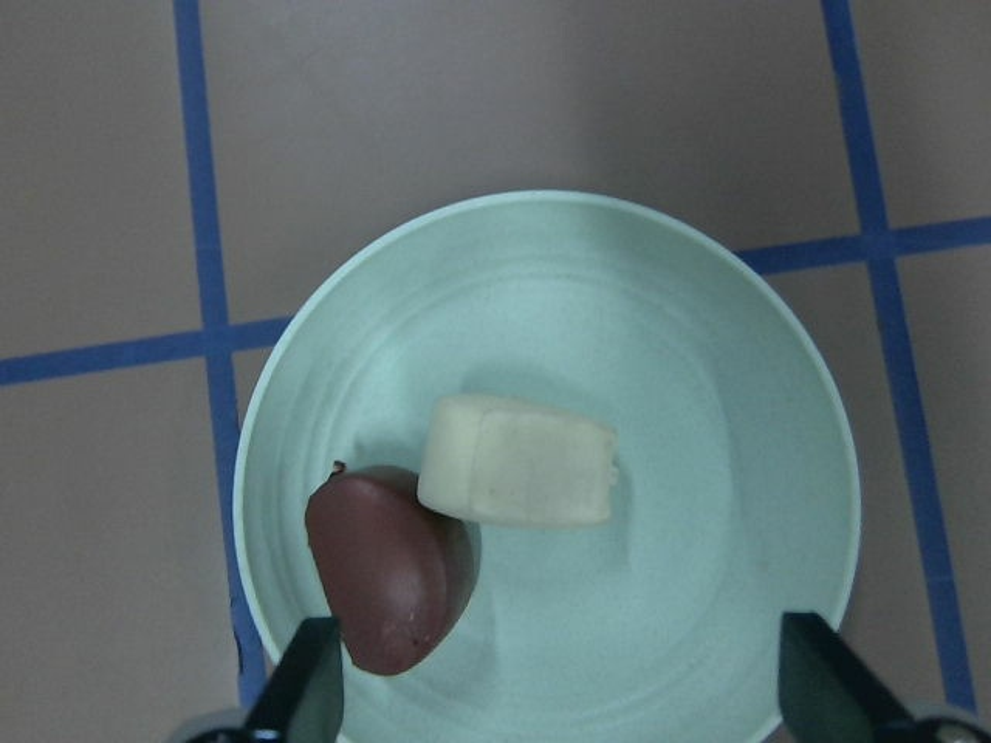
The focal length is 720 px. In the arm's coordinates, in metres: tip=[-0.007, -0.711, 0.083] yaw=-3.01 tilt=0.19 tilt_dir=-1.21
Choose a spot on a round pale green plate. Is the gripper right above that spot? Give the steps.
Round pale green plate: at (627, 630)
Going straight down, the gripper lands at: (547, 563)
Offset right in the image ≈ 0.027 m
Offset up in the image ≈ -0.023 m
Image right, in the arm's axes = (cos(yaw), sin(yaw)) = (cos(-3.01), sin(-3.01)) = (-0.991, -0.131)
Image up, in the arm's axes = (-sin(yaw), cos(yaw)) = (0.131, -0.991)
Move = offset right × image right + offset up × image up = 0.027 × (-0.991, -0.131) + (-0.023) × (0.131, -0.991) = (-0.030, 0.019) m
Goal = tip + move = (-0.007, -0.711) + (-0.030, 0.019) = (-0.037, -0.692) m
Length of the move = √((-0.030)² + 0.019²) = 0.036 m
Lined up (within 0.02 m)? 0.036 ≥ 0.02, so no
